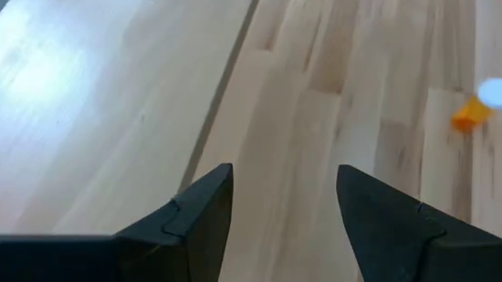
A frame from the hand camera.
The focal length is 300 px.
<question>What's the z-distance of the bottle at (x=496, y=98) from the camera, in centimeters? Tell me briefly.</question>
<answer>Estimated at 24.0 cm.</answer>
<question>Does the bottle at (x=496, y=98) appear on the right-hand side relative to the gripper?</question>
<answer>yes</answer>
